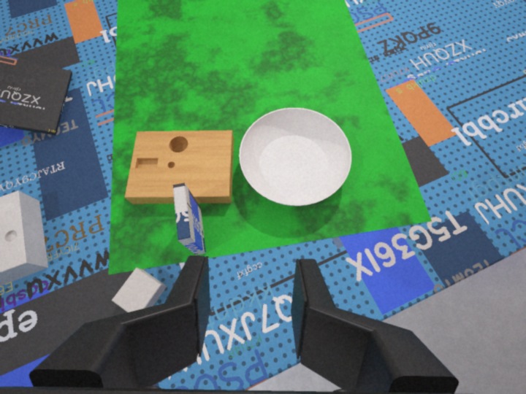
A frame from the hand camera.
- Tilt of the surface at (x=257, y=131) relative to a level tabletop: 57°
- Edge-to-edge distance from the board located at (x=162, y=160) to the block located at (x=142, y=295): 69 millimeters
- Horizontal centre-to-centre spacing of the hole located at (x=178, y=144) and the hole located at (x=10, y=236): 176 millimeters
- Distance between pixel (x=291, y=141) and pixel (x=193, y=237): 158 millimeters
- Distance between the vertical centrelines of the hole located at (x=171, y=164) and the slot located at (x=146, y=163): 26 millimeters
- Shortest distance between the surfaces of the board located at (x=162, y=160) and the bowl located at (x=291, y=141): 13 millimeters
